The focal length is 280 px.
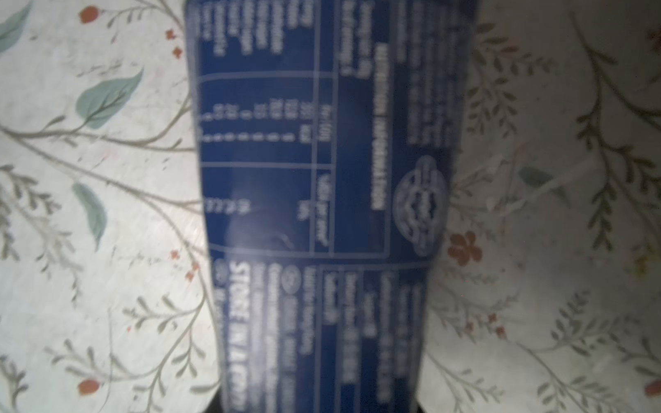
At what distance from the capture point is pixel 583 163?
0.114 metres

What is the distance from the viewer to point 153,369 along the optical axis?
125 mm

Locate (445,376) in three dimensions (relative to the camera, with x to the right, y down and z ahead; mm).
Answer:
(50, 69, 130)

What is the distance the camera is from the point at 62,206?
0.110 m

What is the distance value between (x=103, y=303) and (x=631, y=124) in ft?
0.744

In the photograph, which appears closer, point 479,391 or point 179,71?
point 179,71

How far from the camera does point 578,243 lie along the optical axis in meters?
0.120

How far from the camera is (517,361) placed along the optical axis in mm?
129

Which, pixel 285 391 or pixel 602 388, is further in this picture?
pixel 602 388

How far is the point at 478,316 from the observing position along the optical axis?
0.125 meters

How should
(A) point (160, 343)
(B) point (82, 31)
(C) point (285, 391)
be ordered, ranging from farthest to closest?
(A) point (160, 343), (B) point (82, 31), (C) point (285, 391)

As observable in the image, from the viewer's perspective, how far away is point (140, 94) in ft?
0.339

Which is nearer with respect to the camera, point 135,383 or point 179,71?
point 179,71

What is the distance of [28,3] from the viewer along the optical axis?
0.313 feet

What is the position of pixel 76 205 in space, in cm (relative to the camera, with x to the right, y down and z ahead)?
(-10.7, -0.1, 11.1)

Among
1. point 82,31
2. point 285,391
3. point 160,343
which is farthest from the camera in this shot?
point 160,343

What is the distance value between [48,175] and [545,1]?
207 mm

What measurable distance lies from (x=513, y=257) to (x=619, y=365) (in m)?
0.065

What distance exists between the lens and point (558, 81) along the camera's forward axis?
0.108 m

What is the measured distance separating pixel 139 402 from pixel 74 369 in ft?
0.107

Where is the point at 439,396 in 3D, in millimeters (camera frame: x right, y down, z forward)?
(48, 77, 131)
